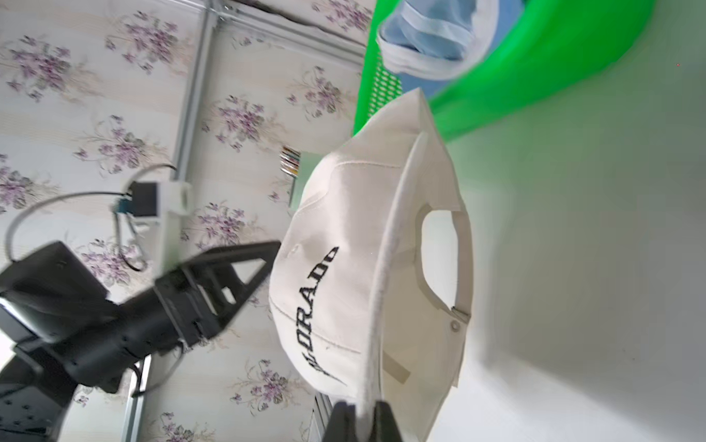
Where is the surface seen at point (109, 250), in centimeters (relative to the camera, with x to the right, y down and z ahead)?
(-51.0, 5.8, 73.1)

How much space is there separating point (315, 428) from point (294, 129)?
0.641 metres

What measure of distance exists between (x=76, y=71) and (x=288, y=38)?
0.433m

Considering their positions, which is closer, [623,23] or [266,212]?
[623,23]

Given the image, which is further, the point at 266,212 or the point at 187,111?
the point at 266,212

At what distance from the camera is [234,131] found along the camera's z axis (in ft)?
2.598

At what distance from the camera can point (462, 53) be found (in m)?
0.394

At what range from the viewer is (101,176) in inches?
28.51

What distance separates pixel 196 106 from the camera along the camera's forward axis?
738 mm

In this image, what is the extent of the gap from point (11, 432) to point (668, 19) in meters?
0.589

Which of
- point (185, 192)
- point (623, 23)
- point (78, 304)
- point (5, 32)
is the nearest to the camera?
point (623, 23)

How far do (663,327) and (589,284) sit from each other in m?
0.045

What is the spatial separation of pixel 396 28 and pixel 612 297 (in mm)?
365

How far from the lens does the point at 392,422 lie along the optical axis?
84 mm

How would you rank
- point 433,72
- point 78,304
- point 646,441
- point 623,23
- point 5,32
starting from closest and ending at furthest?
point 646,441 < point 623,23 < point 78,304 < point 433,72 < point 5,32

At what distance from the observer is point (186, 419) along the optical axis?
0.779 m

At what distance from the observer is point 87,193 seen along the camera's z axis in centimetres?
71.8

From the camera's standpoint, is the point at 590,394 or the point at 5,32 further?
the point at 5,32

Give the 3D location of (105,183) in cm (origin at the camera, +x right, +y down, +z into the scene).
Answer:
(-51.5, -7.2, 72.7)

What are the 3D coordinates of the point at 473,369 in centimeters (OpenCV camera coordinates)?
(10.7, 12.3, 30.8)

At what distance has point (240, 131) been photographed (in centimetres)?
79.4

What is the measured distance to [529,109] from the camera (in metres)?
0.298

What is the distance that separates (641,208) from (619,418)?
0.355ft
